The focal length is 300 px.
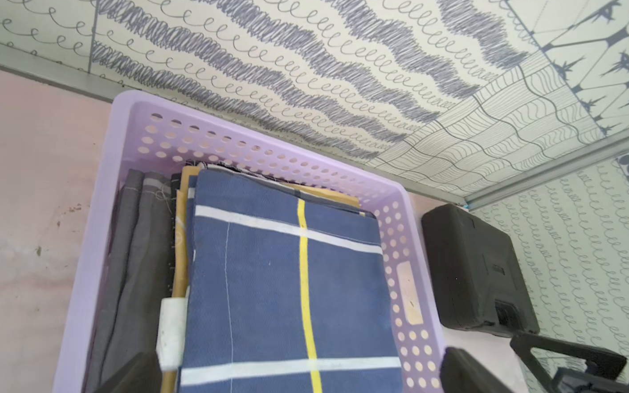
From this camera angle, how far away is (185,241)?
224mm

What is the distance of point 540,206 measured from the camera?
657mm

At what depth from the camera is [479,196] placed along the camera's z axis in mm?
733

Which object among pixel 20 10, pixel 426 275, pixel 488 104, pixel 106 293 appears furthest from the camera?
pixel 488 104

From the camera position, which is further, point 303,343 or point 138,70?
point 138,70

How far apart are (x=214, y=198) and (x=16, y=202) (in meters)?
0.140

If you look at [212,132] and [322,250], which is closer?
[212,132]

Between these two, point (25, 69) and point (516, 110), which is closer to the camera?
point (25, 69)

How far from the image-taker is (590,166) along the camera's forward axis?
603 mm

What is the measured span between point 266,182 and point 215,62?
128 mm

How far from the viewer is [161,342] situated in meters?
0.180

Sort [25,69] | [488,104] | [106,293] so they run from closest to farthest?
1. [106,293]
2. [25,69]
3. [488,104]

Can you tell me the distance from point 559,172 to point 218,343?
2.352 ft

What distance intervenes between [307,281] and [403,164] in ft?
1.146

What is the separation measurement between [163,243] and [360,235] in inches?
7.63

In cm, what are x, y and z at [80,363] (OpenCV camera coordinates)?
(-11.5, 7.7, 14.2)

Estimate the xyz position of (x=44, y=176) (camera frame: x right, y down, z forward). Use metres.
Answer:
(-0.211, -0.015, 0.225)

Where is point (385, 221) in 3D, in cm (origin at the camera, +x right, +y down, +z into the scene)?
(9.3, 3.1, 40.2)

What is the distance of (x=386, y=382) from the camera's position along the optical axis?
0.905ft

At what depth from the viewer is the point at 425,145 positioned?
1.638 ft

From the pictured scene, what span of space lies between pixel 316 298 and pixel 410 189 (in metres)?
0.391

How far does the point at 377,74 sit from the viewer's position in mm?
346

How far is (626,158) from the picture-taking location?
568mm
